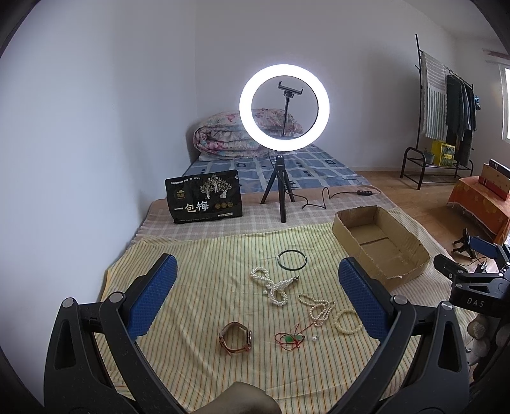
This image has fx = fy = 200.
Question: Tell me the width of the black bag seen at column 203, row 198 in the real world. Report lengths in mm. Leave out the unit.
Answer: 148

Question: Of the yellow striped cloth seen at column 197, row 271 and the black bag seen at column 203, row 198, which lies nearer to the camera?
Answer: yellow striped cloth

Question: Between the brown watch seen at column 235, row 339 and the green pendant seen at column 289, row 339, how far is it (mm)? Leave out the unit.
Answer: 93

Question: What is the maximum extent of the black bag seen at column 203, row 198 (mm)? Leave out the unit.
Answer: 235

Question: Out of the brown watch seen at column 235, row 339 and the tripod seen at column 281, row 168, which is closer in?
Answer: brown watch

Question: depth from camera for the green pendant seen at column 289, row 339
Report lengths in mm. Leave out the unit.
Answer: 273

